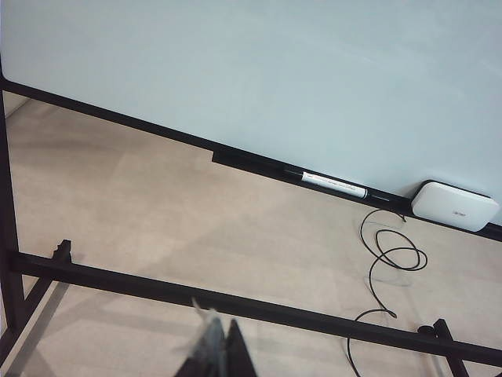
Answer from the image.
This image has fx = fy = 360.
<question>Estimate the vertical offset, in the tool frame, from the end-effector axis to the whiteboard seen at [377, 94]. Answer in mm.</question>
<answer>41 mm down.</answer>
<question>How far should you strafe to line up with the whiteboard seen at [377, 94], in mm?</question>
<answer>165 mm right.</answer>
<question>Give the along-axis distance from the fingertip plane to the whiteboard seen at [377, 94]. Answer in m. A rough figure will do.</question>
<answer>About 0.41 m.</answer>
